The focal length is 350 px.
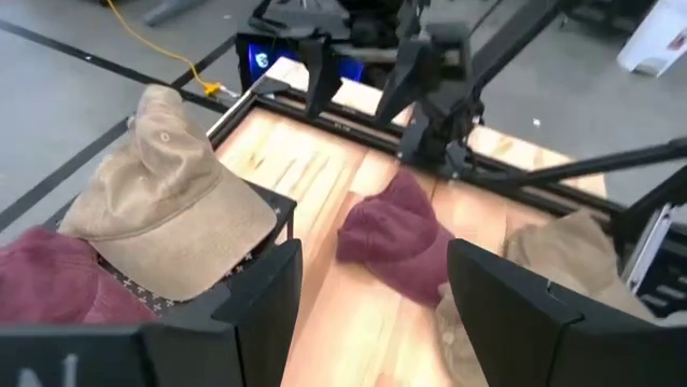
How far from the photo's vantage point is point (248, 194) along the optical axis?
0.378 m

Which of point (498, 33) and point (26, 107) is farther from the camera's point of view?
point (26, 107)

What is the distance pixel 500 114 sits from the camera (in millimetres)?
2341

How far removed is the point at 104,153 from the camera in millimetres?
1654

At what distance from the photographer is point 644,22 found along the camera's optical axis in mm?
2770

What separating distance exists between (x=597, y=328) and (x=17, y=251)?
37.2 centimetres

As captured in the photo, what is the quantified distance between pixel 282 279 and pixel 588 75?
3.549 metres

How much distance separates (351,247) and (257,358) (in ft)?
1.466

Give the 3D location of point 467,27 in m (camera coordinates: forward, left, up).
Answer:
(0.285, -0.102, 0.136)

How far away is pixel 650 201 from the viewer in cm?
55.4

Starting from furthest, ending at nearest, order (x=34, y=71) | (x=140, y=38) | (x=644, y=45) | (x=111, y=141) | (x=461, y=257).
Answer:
(x=644, y=45) > (x=140, y=38) > (x=34, y=71) > (x=111, y=141) > (x=461, y=257)

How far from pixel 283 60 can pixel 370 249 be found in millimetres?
538

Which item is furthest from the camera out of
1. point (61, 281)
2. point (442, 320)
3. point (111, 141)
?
point (111, 141)

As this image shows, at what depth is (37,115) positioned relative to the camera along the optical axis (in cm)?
174.0

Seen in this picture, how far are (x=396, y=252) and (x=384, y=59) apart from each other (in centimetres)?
26.9

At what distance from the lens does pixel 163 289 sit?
32.3cm

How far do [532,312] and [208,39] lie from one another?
2687 mm

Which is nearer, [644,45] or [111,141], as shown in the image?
[111,141]

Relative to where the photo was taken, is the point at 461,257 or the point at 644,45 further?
the point at 644,45

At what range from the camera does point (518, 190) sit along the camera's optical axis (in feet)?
2.123

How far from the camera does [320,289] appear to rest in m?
0.495

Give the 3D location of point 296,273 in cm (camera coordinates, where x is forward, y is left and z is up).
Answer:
(9.7, 1.3, -2.2)

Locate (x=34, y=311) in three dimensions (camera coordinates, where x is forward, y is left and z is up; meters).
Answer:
(0.246, 0.219, -0.083)
